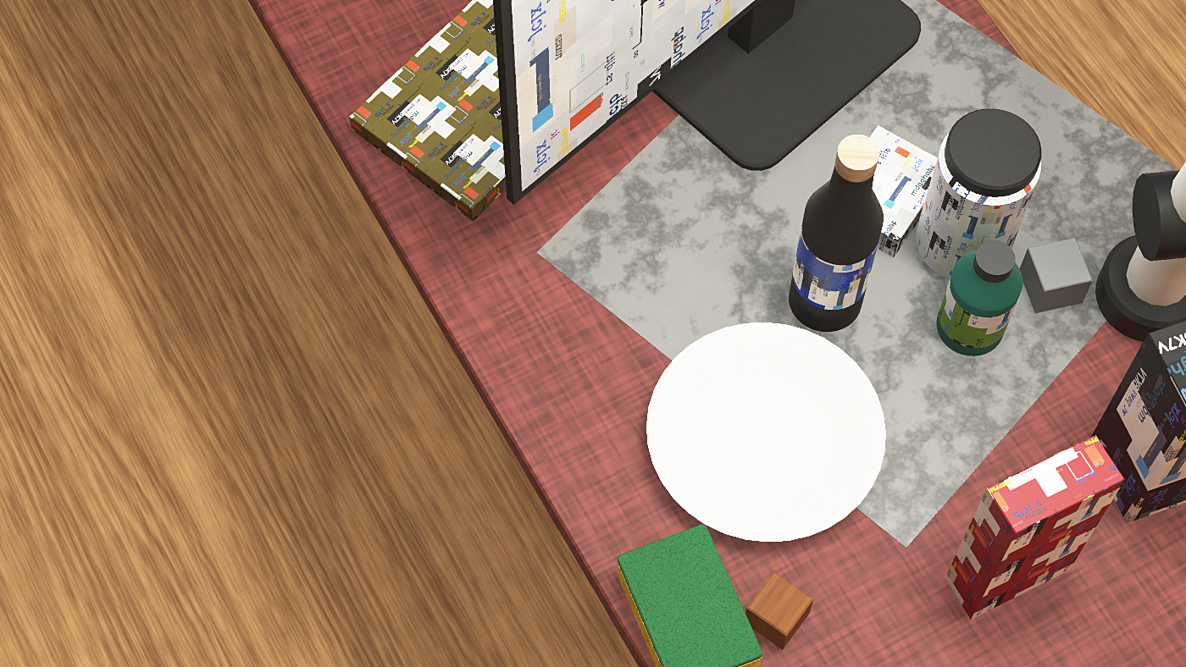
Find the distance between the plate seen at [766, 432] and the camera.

1.64 m.

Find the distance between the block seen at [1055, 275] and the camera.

1.66 m.

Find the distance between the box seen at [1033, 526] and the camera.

1.41 m.

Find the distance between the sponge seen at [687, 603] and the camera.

1.54 m.

